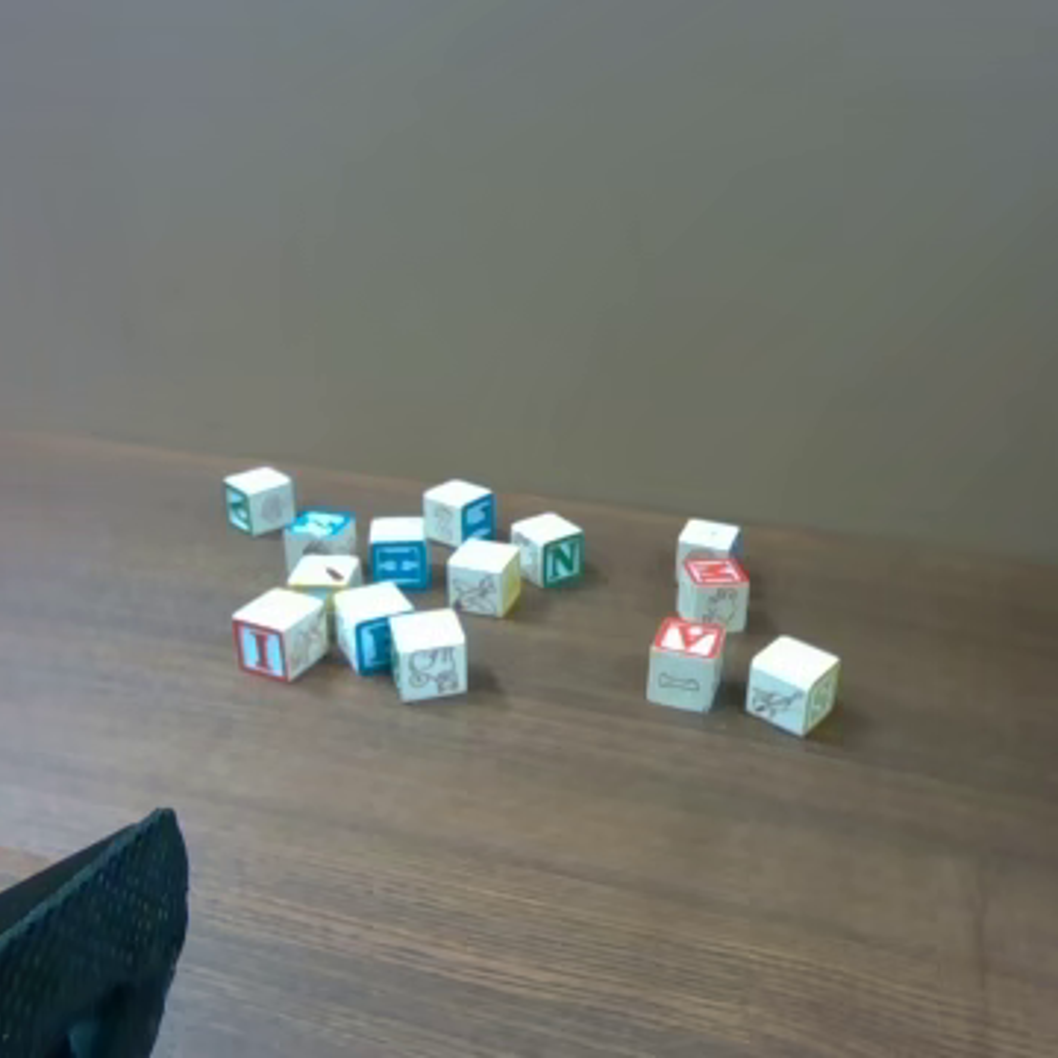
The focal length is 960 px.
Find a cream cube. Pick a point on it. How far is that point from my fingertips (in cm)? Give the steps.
Where the fingertips would meet: pixel (644, 876), depth ≈ 9.5 cm
Cream cube: pixel (794, 671), depth ≈ 42.9 cm
Forward = object depth - fingertip depth = 42.9 - 9.5 = 33.4 cm
Right of the fingertips ≈ 6.7 cm
Down from the fingertips ≈ 3.0 cm
Straight-line distance = sqrt(forward^2 + right^2 + down^2) = sqrt(33.4^2 + 6.7^2 + 3.0^2) = 34.2 cm
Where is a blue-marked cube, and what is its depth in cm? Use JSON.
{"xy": [398, 533], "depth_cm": 52.8}
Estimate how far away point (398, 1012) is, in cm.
29.4
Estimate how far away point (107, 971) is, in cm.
8.2
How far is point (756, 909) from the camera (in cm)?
34.0
